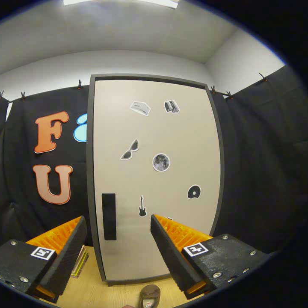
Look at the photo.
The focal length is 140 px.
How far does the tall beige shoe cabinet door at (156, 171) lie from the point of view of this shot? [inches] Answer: 12.7
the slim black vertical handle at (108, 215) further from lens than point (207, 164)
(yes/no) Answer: no
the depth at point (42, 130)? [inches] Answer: 27.9
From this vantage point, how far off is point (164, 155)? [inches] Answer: 13.0
